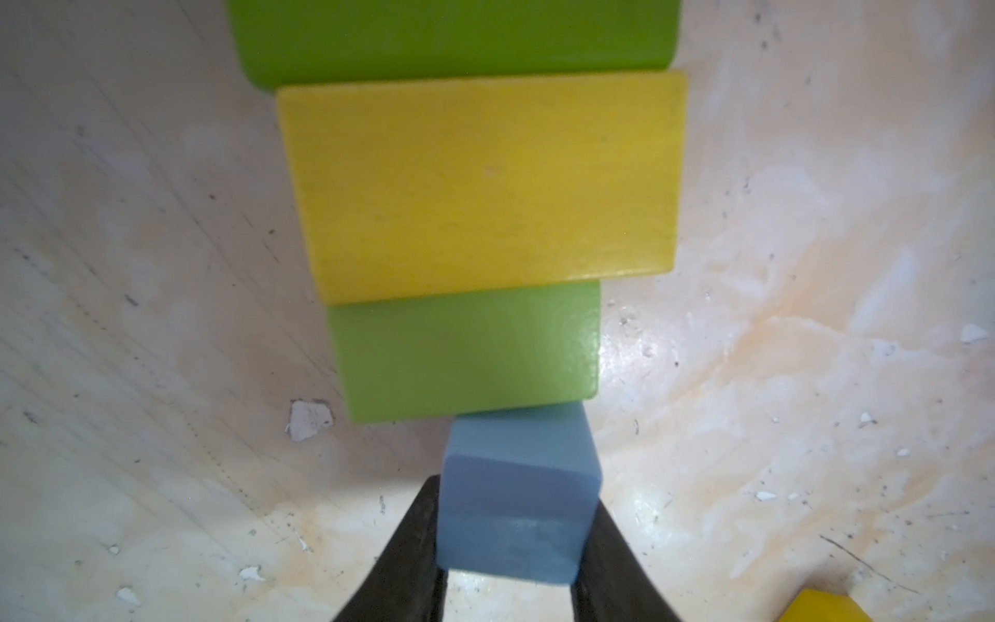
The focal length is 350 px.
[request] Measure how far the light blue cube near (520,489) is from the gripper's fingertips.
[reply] ~3 centimeters
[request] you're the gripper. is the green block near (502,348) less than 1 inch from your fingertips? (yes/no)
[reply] no
